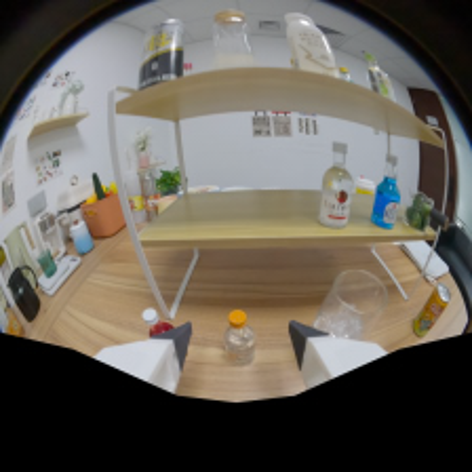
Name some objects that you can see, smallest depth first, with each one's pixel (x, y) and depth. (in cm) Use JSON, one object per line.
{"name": "red bottle with white cap", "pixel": [152, 319], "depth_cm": 16.9}
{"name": "clear liquor bottle", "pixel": [338, 184], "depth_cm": 16.9}
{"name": "blue liquid bottle", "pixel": [386, 205], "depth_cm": 17.1}
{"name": "clear bottle with orange cap", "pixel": [239, 340], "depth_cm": 17.3}
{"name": "clear glass pitcher", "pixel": [355, 300], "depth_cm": 17.6}
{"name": "wooden two-tier shelf", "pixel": [251, 218], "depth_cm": 23.4}
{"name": "orange basket", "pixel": [104, 218], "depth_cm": 54.2}

